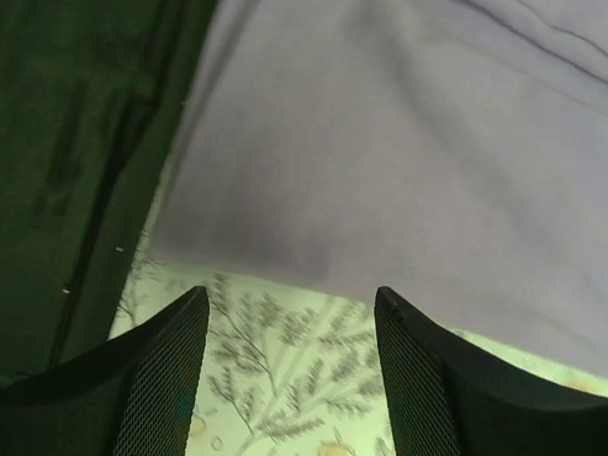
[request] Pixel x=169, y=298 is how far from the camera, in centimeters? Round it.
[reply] That's 19 centimeters.
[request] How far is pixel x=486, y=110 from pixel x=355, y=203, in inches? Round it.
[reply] 3 inches or so.
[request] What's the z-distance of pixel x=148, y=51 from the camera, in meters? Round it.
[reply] It's 0.17 meters away.
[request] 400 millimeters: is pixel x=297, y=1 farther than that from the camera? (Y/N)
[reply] N
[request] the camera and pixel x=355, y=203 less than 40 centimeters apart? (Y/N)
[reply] Y
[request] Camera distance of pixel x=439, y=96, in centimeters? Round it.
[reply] Roughly 20 centimeters from the viewpoint.
